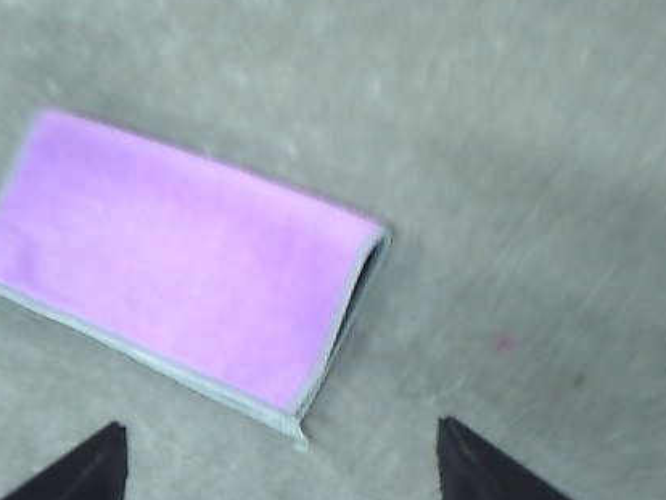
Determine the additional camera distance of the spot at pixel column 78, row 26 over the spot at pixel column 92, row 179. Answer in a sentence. Depth difference is 7 centimeters.
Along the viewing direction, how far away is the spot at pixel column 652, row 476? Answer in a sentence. It's 33 centimeters away.
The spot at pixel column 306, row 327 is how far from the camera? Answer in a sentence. The spot at pixel column 306, row 327 sits about 37 centimeters away.
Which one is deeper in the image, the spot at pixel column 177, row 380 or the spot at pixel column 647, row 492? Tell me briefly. The spot at pixel column 177, row 380.
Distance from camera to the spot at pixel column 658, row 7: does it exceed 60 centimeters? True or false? False
